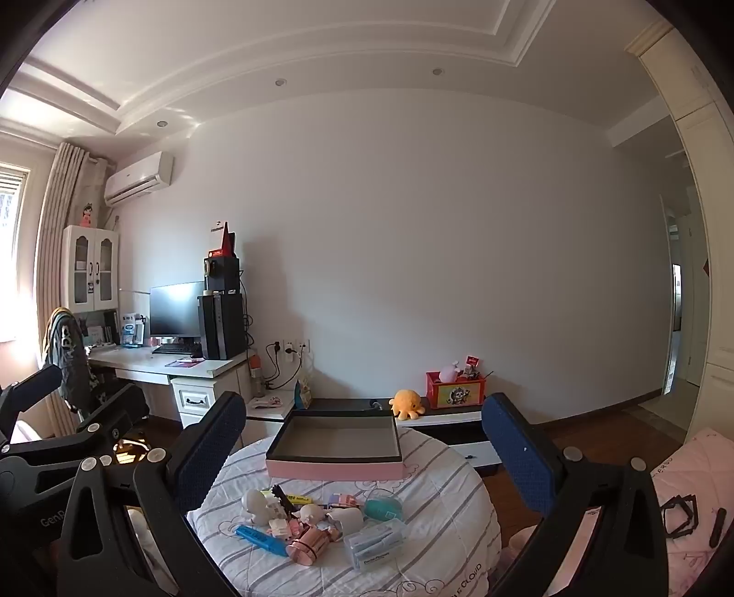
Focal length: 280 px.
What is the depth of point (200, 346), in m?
1.671
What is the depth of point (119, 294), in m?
1.853
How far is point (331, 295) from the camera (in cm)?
174.1
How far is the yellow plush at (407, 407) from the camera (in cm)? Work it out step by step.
Physical size ≈ 17.9 cm
Endpoints: (401, 389), (412, 420)
Apparent size = √((412 − 401)² + (420 − 389)²) = 33 px
Depth = focal length × physical size ÷ apparent size = 280 × 17.9 ÷ 33 = 151.9 cm
